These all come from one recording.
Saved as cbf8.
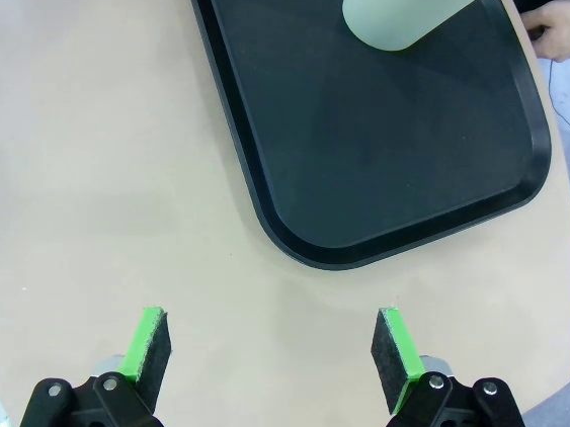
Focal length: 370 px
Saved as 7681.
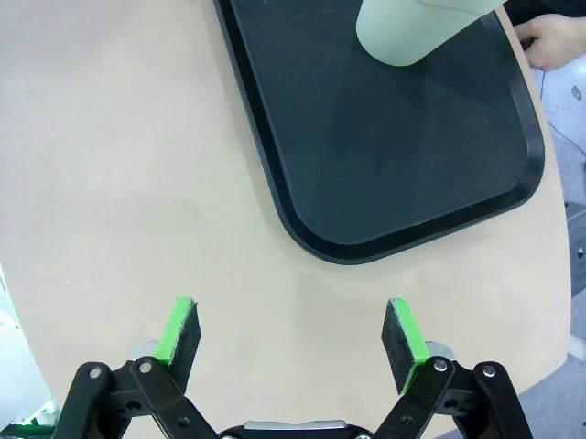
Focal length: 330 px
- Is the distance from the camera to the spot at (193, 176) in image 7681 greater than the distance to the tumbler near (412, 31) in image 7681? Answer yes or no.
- Yes.
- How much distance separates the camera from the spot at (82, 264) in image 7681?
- Depth: 0.263 m.
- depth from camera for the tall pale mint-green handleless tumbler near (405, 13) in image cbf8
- It's 0.190 m away.
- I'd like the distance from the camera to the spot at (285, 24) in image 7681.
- About 0.247 m from the camera.
